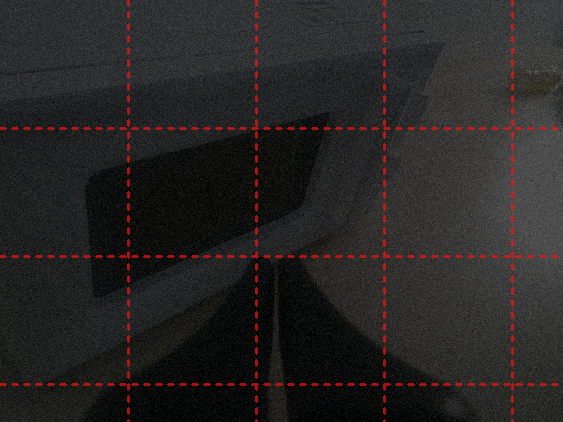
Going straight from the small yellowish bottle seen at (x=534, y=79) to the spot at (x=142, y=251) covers 119.2 centimetres.
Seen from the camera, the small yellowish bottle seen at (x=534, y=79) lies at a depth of 116.2 centimetres.
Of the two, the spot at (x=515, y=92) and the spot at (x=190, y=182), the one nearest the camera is the spot at (x=190, y=182).
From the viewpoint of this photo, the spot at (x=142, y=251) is 32.8 centimetres away.
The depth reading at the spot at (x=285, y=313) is 8.3 centimetres.
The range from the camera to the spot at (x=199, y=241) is 36.8 centimetres.
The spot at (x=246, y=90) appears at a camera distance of 28.1 centimetres.
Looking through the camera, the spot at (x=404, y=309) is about 48.3 centimetres away.
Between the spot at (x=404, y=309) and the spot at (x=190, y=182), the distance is 29.8 centimetres.
